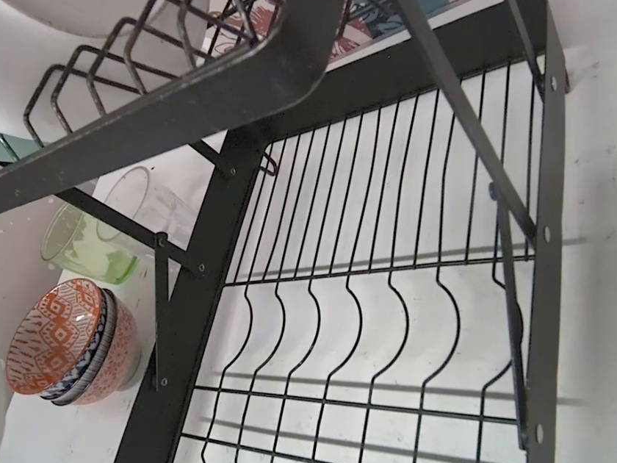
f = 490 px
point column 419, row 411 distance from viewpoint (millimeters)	291
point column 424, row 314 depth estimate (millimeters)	324
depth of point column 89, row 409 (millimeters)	535
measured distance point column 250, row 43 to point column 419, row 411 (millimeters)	235
